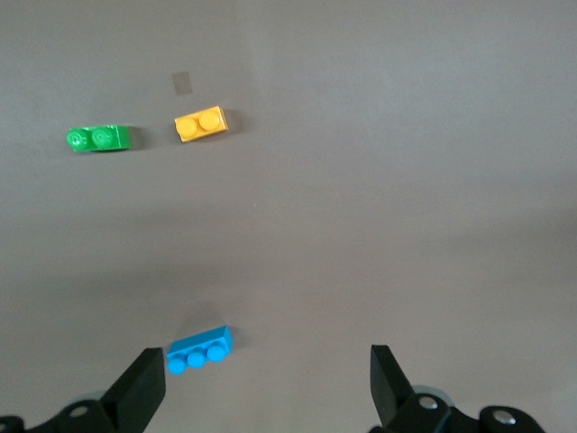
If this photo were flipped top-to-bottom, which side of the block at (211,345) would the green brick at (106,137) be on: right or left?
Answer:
left
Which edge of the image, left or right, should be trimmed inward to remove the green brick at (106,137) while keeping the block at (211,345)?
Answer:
left
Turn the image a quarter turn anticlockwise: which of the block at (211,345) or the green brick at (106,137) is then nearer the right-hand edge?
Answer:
the block
